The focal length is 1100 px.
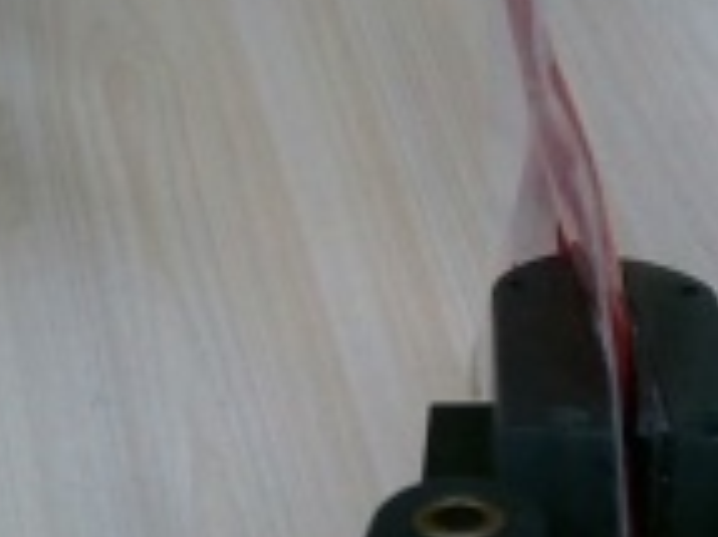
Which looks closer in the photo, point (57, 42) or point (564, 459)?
point (564, 459)

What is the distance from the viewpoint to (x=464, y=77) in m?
0.295

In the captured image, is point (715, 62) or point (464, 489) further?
point (715, 62)

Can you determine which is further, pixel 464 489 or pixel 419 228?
pixel 419 228

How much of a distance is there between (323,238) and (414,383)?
0.045m

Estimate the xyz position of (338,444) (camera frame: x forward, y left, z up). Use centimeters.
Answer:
(27.0, 0.4, -4.3)

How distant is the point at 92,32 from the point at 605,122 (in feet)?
0.466

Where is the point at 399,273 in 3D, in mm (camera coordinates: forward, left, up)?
(281, -11, -1)

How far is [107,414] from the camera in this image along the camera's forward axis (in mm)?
279

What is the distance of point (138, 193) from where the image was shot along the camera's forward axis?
0.969ft

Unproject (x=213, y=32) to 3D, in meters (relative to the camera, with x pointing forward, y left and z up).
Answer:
(0.307, 0.038, 0.065)

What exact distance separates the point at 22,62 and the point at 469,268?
0.442 ft

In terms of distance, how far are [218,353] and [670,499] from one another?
0.695 feet

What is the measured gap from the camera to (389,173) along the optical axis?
0.949ft

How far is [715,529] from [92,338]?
0.750 feet

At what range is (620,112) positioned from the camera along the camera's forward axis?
0.287m

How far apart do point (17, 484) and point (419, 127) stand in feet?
0.440

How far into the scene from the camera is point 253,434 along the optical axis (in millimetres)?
273

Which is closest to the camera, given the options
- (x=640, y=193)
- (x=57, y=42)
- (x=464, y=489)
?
(x=464, y=489)

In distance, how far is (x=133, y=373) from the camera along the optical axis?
0.922 ft

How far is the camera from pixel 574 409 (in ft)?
0.260

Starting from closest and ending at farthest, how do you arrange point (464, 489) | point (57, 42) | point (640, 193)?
point (464, 489), point (640, 193), point (57, 42)

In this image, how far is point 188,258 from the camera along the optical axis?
0.288 m
